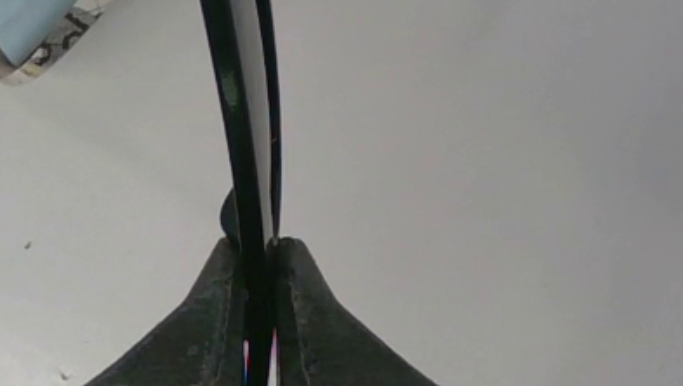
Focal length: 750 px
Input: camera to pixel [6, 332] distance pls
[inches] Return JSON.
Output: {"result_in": 14}
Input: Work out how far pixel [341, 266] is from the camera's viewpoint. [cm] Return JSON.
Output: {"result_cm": 36}
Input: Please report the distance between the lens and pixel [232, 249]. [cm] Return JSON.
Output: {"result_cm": 13}
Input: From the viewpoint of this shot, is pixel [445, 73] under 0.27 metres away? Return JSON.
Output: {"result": false}
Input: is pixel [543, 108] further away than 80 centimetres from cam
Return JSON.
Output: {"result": false}
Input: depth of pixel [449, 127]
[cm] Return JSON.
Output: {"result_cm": 37}
